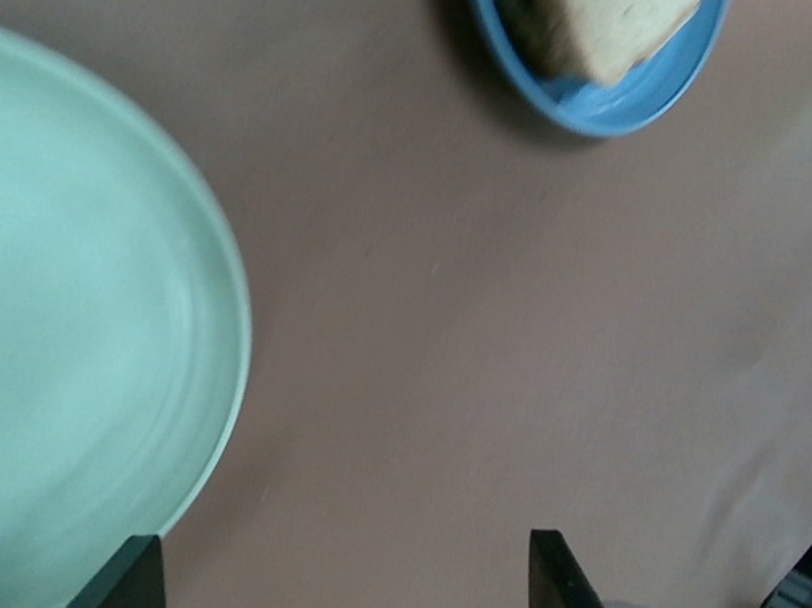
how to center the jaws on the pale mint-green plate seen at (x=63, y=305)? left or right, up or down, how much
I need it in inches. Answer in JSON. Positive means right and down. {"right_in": -4.1, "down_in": -2.4}
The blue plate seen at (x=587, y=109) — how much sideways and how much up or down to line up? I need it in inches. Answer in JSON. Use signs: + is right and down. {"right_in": 4.5, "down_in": -6.1}
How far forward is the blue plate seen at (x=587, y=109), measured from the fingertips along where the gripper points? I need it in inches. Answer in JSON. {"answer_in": 6.9}
